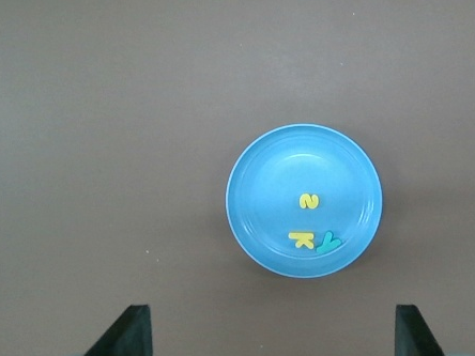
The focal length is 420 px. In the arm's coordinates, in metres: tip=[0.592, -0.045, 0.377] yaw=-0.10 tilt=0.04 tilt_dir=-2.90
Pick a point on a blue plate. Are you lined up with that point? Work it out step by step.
Blue plate: at (303, 190)
Spot straight below the gripper: (303, 176)
Gap right in the picture: about 0.000 m
Gap up in the picture: about -0.019 m
Picture right, in the arm's axes = (cos(yaw), sin(yaw)) = (cos(-0.10), sin(-0.10)) = (0.995, -0.100)
Picture up, in the arm's axes = (-sin(yaw), cos(yaw)) = (0.100, 0.995)
Move = gap right * picture right + gap up * picture up = 0.000 * (0.995, -0.100) + (-0.019) * (0.100, 0.995) = (-0.002, -0.019) m
New position = tip + move = (0.592, -0.045) + (-0.002, -0.019) = (0.590, -0.064) m
Distance to move = sqrt((-0.002)^2 + (-0.019)^2) = 0.019 m
Lined up (within 0.02 m)? 0.019 < 0.02, so yes
